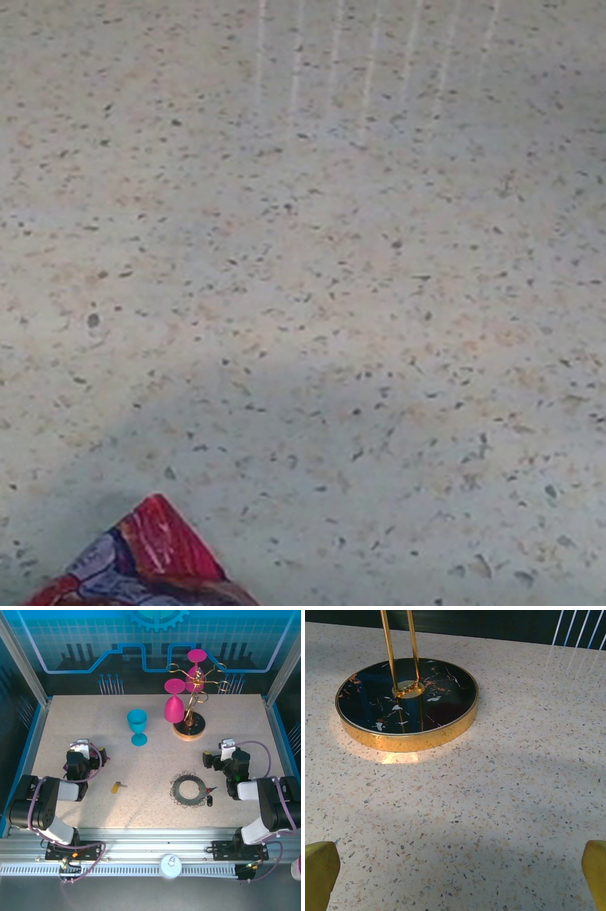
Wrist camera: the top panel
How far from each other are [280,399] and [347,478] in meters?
0.030

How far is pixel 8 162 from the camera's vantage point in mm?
305

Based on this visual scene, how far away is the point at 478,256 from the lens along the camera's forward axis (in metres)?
0.283

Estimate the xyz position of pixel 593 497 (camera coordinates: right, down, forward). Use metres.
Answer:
(0.069, 0.046, 0.216)

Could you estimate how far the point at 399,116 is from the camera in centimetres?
34.3

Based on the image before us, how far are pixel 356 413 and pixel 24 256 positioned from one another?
111mm

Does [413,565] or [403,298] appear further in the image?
[403,298]

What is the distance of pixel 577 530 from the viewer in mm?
208

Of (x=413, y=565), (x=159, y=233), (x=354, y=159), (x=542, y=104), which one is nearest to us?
(x=413, y=565)

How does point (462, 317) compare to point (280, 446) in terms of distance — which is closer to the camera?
point (280, 446)

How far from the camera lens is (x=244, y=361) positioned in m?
0.241

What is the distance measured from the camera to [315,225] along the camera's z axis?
289 mm

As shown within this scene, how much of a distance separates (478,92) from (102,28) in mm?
154

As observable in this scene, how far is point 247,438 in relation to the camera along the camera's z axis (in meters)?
0.221

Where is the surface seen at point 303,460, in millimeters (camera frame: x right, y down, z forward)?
(0, 38, 217)

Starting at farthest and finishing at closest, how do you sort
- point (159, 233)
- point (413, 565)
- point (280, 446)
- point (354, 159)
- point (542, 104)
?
point (542, 104) > point (354, 159) > point (159, 233) > point (280, 446) > point (413, 565)

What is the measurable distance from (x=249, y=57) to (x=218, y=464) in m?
0.206

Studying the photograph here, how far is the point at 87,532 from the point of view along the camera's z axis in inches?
7.74

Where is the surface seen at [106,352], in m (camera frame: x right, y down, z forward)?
(-0.052, 0.013, 0.240)

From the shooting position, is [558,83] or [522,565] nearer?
[522,565]

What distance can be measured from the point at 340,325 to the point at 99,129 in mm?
126

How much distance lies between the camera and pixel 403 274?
0.898 ft
